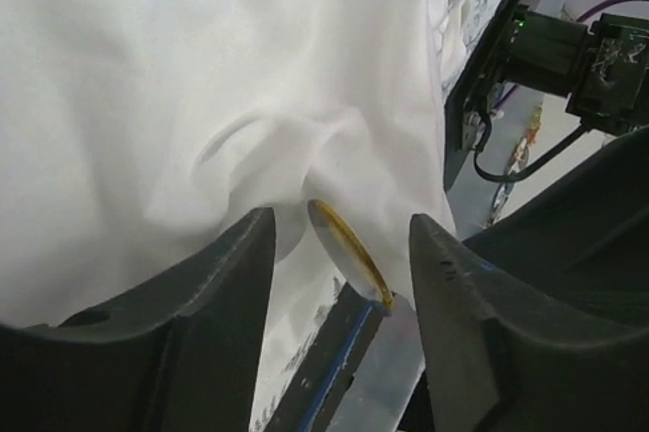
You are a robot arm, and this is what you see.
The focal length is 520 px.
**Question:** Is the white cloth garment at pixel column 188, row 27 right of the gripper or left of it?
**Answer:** Left, no doubt.

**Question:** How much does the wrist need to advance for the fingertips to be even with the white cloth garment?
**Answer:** Estimated 0.8 in.

